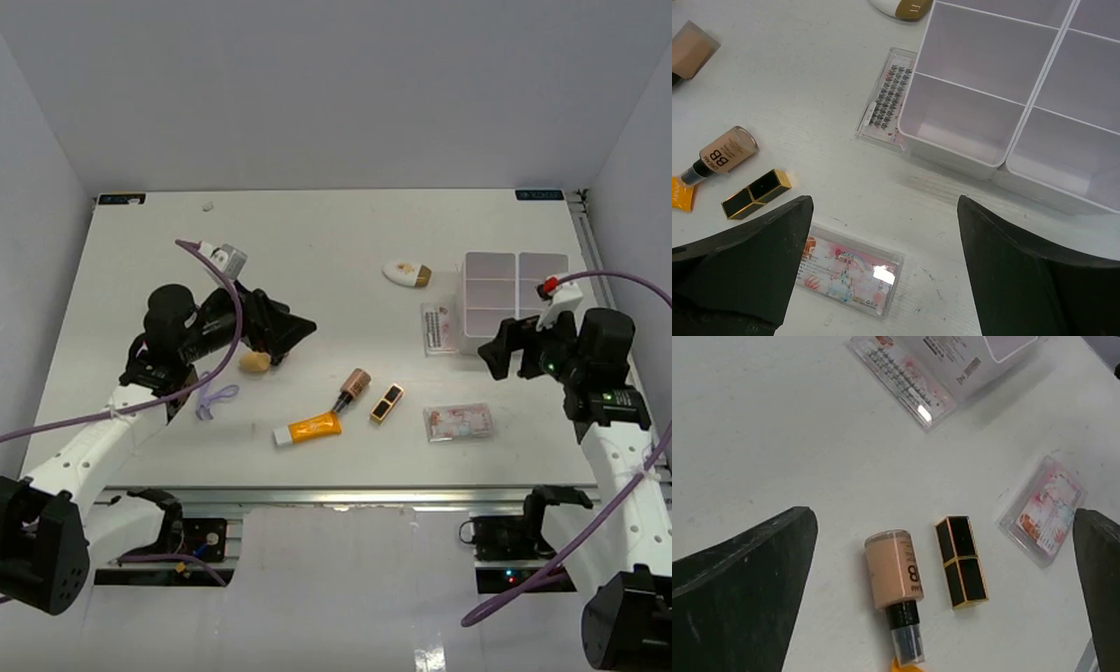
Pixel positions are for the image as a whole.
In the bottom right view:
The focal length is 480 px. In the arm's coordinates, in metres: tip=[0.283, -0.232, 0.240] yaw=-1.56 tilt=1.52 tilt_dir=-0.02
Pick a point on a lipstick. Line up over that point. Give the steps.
Lipstick: pixel (895, 577)
Spot straight below the gripper: (781, 663)
Error right in the picture ≈ 0.061 m
Error up in the picture ≈ 0.061 m
Picture right, in the arm's axes = (cos(yaw), sin(yaw)) = (cos(-1.56), sin(-1.56)) = (0.011, -1.000)
Picture up, in the arm's axes = (-sin(yaw), cos(yaw)) = (1.000, 0.011)
Move = error right × picture right + error up × picture up = 0.061 × (0.011, -1.000) + 0.061 × (1.000, 0.011) = (0.062, -0.060) m
Goal = tip + move = (0.283, -0.232) + (0.062, -0.060) = (0.345, -0.292) m
Length of the move = √(0.062² + (-0.060)²) = 0.086 m
Lined up before moving (within 0.02 m)? 0.086 ≥ 0.02, so no
